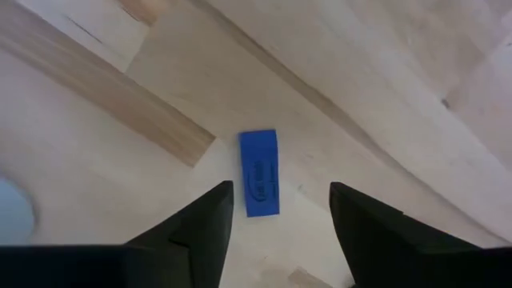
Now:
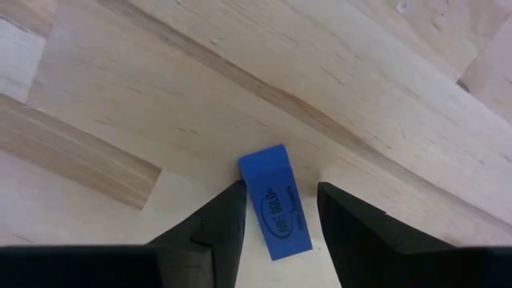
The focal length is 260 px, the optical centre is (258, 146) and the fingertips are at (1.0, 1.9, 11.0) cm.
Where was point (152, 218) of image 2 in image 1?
[199, 176]
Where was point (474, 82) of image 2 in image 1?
[455, 102]
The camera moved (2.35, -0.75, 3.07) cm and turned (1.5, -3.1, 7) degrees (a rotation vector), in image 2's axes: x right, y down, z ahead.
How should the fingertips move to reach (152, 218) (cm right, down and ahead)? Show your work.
Same point in image 1: (199, 176)
Lens distortion: small
With the camera's turn undone = (199, 176) rotated by (-1.5, 3.1, -7) degrees = (218, 189)
Disparity in x = 218 - 152 = 66 px
Pixels from centre = 218 - 258 = -40 px
Depth = (focal length * move right - pixels from centre * move ahead) / disparity = (260 * 2.35 - (-40) * 3.07) / 66 = (611 - (-122.8)) / 66 = 733.8 / 66 = 11.1 cm
Right of the camera = (x - centre x) * depth / focal length = (152 - 258) * 11.1 / 260 = -4.5 cm
Down from the camera = (y - centre y) * depth / focal length = (218 - 146) * 11.1 / 260 = 3.1 cm
From the fingertips = (right, down, depth) - fingertips = (-4.5, 3.1, 11.1) - (1.0, 1.9, 11.0) = (-5.5, 1.2, 0.1) cm
Would closing now pinch that exact spot? no
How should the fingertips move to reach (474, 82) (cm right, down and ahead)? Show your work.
Same point in image 1: (455, 102)
Lens distortion: small
With the camera's turn undone = (455, 102) rotated by (-1.5, 3.1, -7) degrees = (470, 82)
Disparity in x = 470 - 474 = -4 px, too small to triangulate
Depth ≈ 10.1 cm
Right of the camera = (x - centre x) * depth / focal length = (474 - 258) * 10.1 / 260 = 8.4 cm
Down from the camera = (y - centre y) * depth / focal length = (82 - 146) * 10.1 / 260 = -2.5 cm
From the fingertips = (right, down, depth) - fingertips = (8.4, -2.5, 10.1) - (1.0, 1.9, 11.0) = (7.4, -4.4, -0.9) cm
Would closing now pinch that exact spot? no
